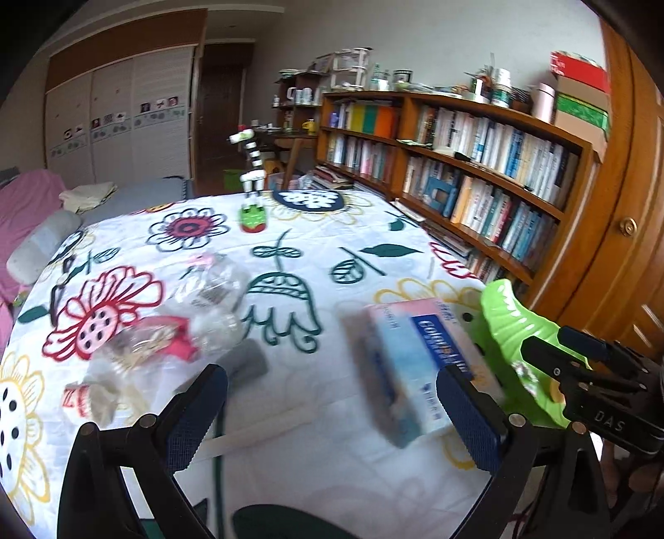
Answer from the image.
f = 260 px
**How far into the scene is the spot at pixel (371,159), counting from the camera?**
131.4 centimetres.

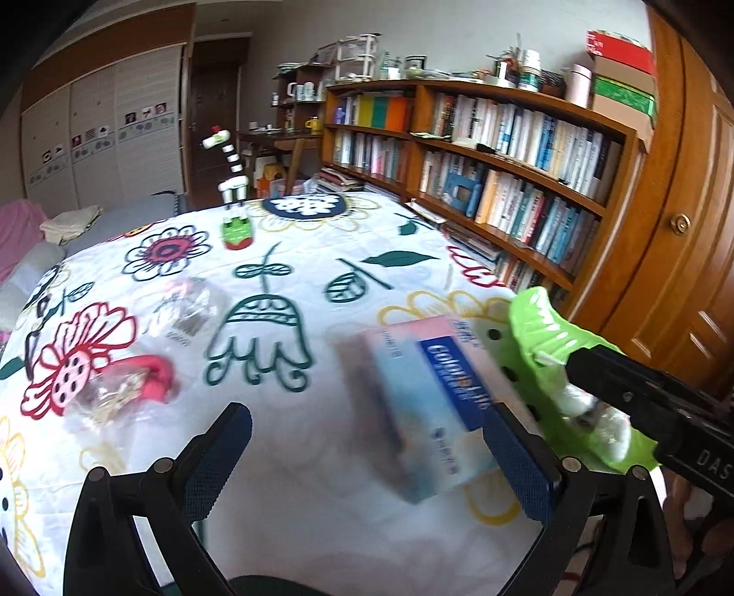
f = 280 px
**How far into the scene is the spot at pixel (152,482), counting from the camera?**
5.2 centimetres.

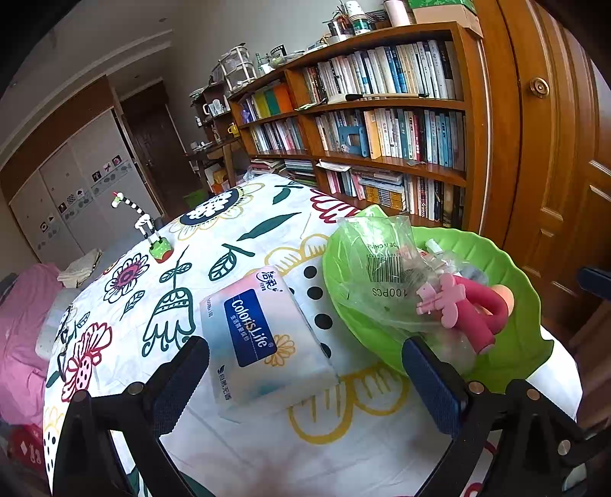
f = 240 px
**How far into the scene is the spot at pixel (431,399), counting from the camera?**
7.7 centimetres.

